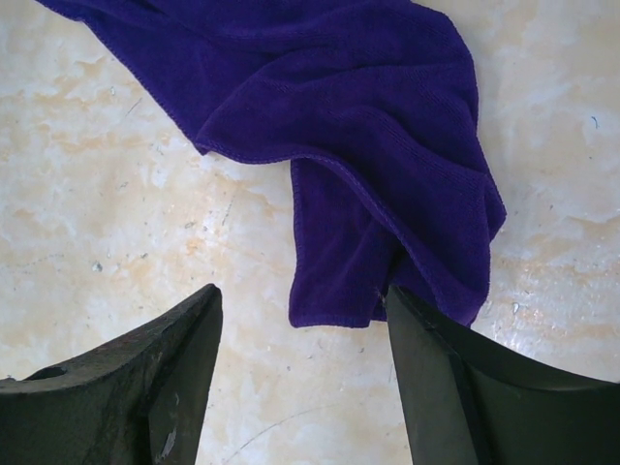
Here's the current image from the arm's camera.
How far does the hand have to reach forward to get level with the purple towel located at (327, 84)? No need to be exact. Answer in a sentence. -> The along-axis distance from the fingertips to the purple towel located at (327, 84) works out to 0.14 meters.
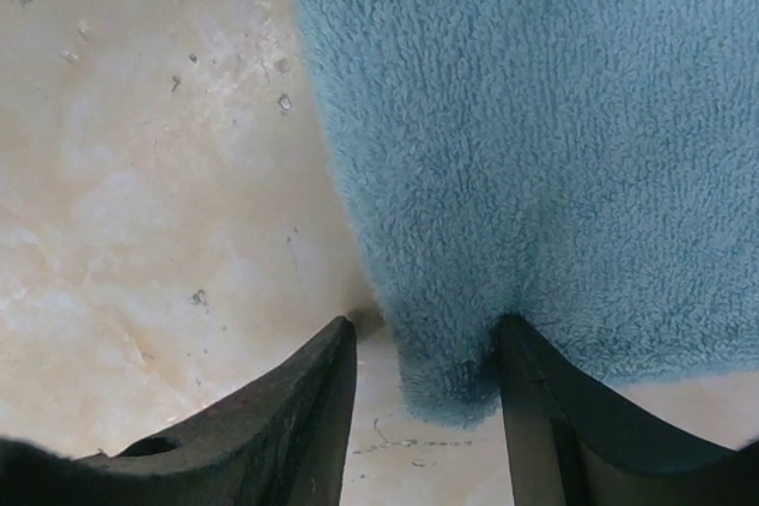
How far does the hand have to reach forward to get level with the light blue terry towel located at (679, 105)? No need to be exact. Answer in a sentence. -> The along-axis distance from the fingertips to the light blue terry towel located at (679, 105) works out to 0.02 meters.
